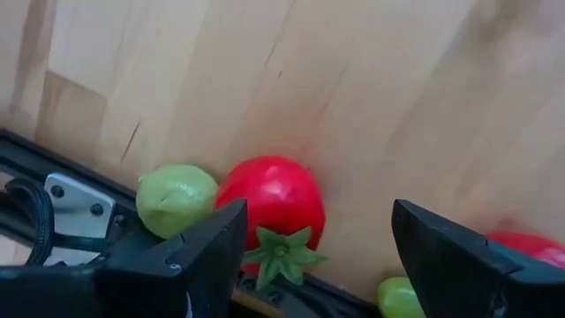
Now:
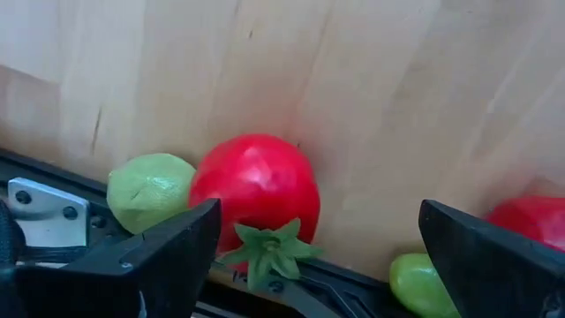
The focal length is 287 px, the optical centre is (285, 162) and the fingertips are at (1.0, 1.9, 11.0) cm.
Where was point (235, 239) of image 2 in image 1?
[253, 241]
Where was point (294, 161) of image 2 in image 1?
[308, 180]
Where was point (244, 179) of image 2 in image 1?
[266, 191]
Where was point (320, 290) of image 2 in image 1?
[315, 303]
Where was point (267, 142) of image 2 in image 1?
[286, 163]
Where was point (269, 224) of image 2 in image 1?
[284, 230]
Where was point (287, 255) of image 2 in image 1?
[294, 261]
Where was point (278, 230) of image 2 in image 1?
[292, 235]
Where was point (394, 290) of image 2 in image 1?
[380, 309]
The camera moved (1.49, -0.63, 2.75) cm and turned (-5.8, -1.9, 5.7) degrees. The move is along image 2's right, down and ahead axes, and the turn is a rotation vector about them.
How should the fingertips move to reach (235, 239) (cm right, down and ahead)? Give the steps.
In image 1: (253, 241)
Lens distortion: small
Corrected for the turn = (253, 241) rotated by (5.8, 1.9, -5.7) degrees = (270, 213)
Disparity in x = 270 − 235 = 35 px
Pixels from centre = 270 − 285 = -15 px
Depth = (focal length × move right − pixels from centre × move ahead) ÷ disparity = (287 × 1.49 − (-15) × 2.75) ÷ 35 = (427.63 − (-41.25)) ÷ 35 = 468.88 ÷ 35 = 13.4 cm
Right of the camera = (x − centre x) × depth ÷ focal length = (235 − 285) × 13.4 ÷ 287 = -2.3 cm
Down from the camera = (y − centre y) × depth ÷ focal length = (239 − 162) × 13.4 ÷ 287 = 3.6 cm
Offset = (right, down, depth) − fingertips = (-2.3, 3.6, 13.4) − (1.0, 1.9, 11.0) = (-3.3, 1.7, 2.4) cm
Between the fingers? no
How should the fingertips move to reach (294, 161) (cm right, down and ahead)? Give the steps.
In image 1: (308, 180)
Lens distortion: small
Corrected for the turn = (308, 180) rotated by (5.8, 1.9, -5.7) degrees = (318, 148)
Disparity in x = 318 − 294 = 24 px
Pixels from centre = 318 − 285 = 33 px
Depth = (focal length × move right − pixels from centre × move ahead) ÷ disparity = (287 × 1.49 − 33 × 2.75) ÷ 24 = (427.63 − 90.75) ÷ 24 = 336.88 ÷ 24 = 14.0 cm
Right of the camera = (x − centre x) × depth ÷ focal length = (294 − 285) × 14.0 ÷ 287 = 0.4 cm
Down from the camera = (y − centre y) × depth ÷ focal length = (161 − 162) × 14.0 ÷ 287 = 0.0 cm
Offset = (right, down, depth) − fingertips = (0.4, 0.0, 14.0) − (1.0, 1.9, 11.0) = (-0.6, -1.9, 3.0) cm
Between the fingers? no
